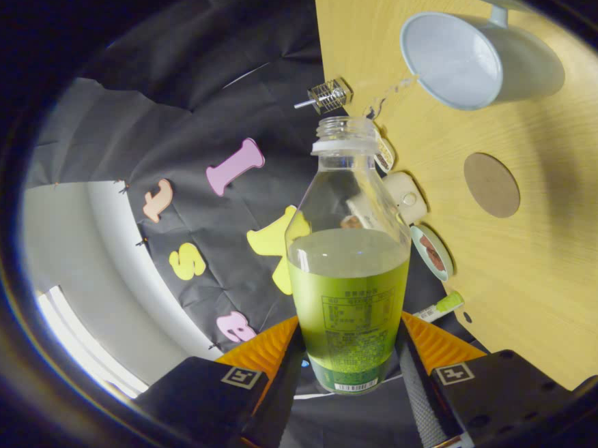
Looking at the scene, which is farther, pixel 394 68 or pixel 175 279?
pixel 175 279

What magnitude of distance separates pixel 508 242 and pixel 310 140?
73.8cm

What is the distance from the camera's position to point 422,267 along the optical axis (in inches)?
28.32

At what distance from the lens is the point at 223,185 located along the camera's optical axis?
35.79 inches

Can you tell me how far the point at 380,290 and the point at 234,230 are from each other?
902mm

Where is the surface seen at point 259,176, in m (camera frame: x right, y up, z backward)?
(-0.167, 0.213, -0.859)

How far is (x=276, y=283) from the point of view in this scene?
923 millimetres

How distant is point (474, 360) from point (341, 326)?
0.215ft

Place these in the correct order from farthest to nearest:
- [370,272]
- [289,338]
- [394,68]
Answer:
1. [394,68]
2. [289,338]
3. [370,272]

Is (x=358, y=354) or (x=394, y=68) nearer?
(x=358, y=354)

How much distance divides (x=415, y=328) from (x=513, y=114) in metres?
0.24

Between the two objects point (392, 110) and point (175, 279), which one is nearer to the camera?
point (392, 110)

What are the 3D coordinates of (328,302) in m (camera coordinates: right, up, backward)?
(0.011, -0.039, -0.090)

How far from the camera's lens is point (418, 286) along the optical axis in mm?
736

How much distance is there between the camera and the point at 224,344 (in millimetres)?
1096

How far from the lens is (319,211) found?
0.09 m

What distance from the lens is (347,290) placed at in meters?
0.09

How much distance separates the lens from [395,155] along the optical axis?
0.54 metres

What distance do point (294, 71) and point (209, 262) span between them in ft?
3.50

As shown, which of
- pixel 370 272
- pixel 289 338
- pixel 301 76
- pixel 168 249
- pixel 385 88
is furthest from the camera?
pixel 168 249

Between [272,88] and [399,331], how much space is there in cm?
101.8

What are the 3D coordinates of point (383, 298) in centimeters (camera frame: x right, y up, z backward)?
(3.6, -3.8, -8.7)

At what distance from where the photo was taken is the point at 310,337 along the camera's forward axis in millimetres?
107
